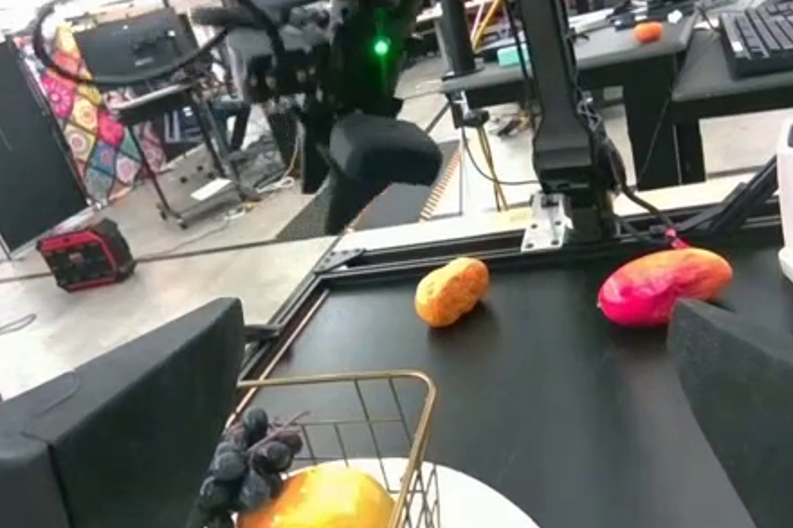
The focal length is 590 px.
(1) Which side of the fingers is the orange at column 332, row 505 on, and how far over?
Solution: Left by 5.7 centimetres
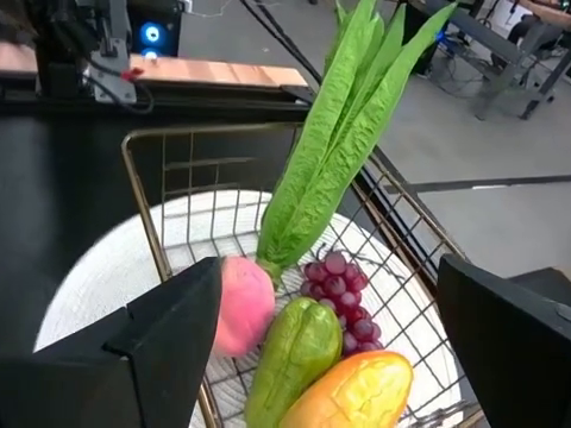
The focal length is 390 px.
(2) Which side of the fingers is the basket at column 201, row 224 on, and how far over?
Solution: Left by 11.8 centimetres
